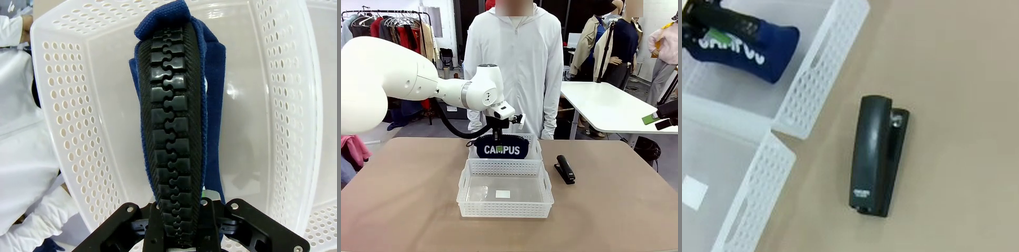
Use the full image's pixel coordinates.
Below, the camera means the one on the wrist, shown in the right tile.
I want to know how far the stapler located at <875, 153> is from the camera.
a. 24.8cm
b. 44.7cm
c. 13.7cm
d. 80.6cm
b
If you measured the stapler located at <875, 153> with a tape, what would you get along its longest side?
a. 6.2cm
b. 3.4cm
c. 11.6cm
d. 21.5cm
c
